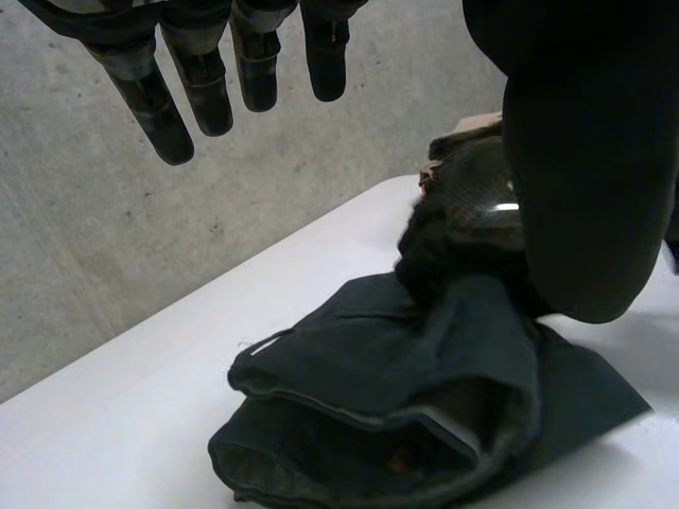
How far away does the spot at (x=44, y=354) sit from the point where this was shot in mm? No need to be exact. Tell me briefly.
Close to 550 millimetres.
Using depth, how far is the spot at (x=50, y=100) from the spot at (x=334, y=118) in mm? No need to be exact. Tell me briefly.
Roughly 486 millimetres in a straight line.
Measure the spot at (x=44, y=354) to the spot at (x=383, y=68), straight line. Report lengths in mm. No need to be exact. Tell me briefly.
Somewhere around 830 millimetres.
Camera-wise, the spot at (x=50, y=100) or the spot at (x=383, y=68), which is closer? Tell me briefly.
The closer one is the spot at (x=50, y=100).
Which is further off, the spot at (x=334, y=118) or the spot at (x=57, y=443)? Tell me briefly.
The spot at (x=334, y=118), by depth.
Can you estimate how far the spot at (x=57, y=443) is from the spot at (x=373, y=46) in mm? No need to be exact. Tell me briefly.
Roughly 884 millimetres in a straight line.
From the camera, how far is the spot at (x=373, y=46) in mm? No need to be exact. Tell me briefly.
Estimated at 900 millimetres.
